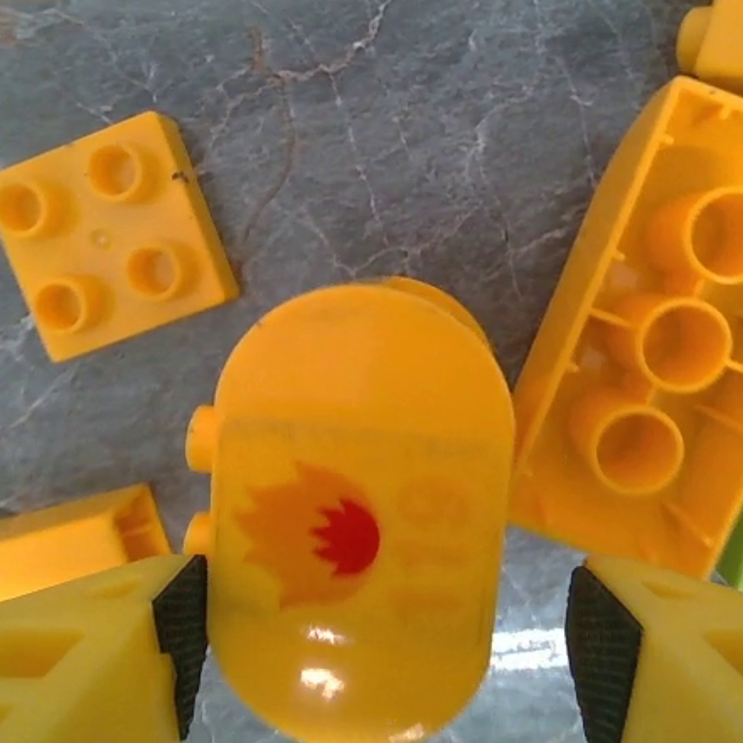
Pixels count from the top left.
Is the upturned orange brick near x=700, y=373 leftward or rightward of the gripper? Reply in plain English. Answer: To line up with the upturned orange brick near x=700, y=373, the gripper must shift right.
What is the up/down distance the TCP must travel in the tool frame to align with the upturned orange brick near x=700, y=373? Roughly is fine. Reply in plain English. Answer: In the gripper's frame, the upturned orange brick near x=700, y=373 sits relative to its pointing line, up or down, at 28 mm up.
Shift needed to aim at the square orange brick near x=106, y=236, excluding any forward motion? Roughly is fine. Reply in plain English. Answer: Lining the jaws up with the square orange brick near x=106, y=236 requires a translation of 45 mm to the left and 41 mm up.
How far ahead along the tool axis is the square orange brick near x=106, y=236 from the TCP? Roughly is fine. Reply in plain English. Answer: Moving straight along its axis, the tool tip reaches the level of the square orange brick near x=106, y=236 after 32 mm.
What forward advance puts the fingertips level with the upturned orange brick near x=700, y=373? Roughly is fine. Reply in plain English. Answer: Moving straight along its axis, the tool tip reaches the level of the upturned orange brick near x=700, y=373 after 12 mm.
